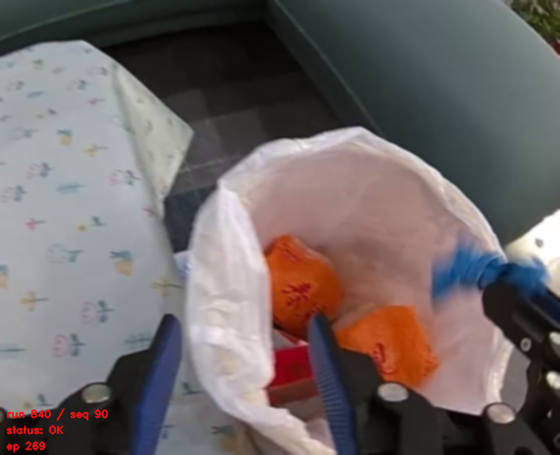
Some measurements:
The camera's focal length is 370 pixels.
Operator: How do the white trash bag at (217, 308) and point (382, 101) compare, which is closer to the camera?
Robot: white trash bag at (217, 308)
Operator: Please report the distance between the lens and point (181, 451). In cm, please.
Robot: 19.0
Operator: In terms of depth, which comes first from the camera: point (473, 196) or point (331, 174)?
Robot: point (331, 174)
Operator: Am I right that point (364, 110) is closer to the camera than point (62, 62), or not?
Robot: No
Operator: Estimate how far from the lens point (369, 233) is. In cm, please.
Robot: 38.2
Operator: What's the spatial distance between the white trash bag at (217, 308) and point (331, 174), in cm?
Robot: 16.2
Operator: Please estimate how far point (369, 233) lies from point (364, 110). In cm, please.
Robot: 27.9
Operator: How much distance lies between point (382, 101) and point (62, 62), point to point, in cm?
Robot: 44.9
